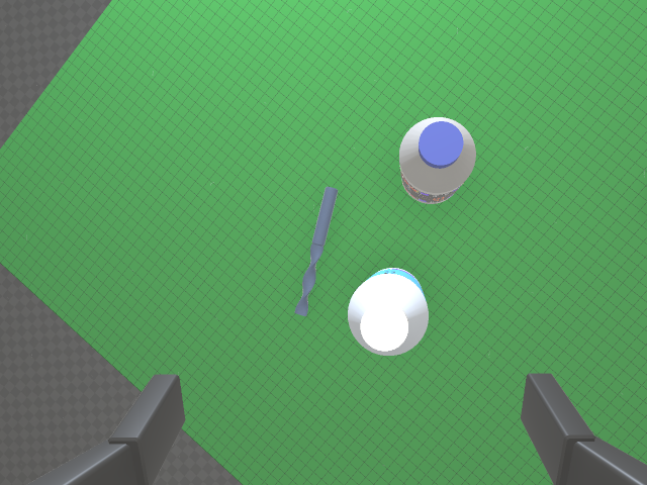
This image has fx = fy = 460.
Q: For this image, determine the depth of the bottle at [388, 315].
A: Depth: 28.3 cm.
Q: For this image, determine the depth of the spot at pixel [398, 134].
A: Depth: 44.1 cm.
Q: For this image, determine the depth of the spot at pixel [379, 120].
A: Depth: 44.5 cm.
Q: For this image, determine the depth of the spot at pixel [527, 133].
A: Depth: 41.9 cm.
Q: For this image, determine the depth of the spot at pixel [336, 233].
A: Depth: 45.2 cm.
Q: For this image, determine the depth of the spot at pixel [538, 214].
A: Depth: 41.6 cm.
